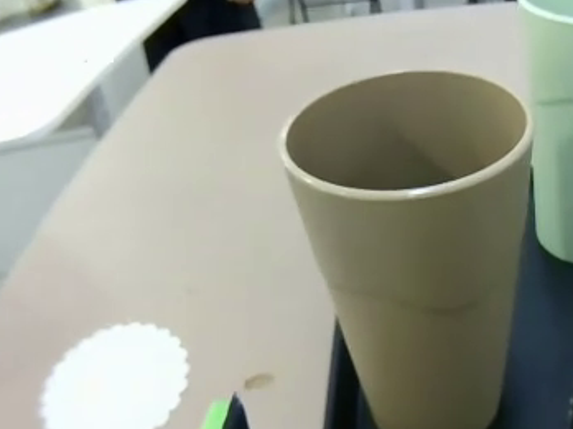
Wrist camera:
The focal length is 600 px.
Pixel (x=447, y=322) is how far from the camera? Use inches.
7.8
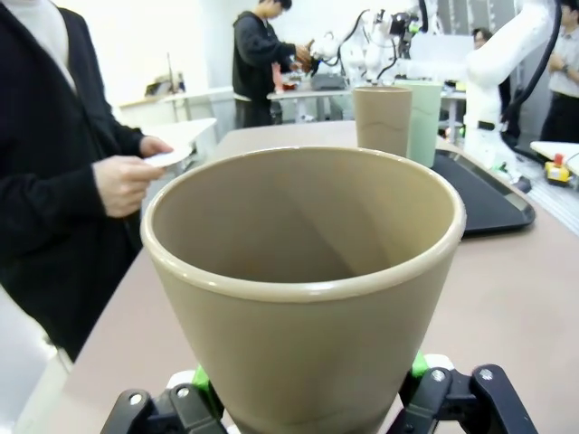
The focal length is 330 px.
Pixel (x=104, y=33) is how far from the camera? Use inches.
159.4
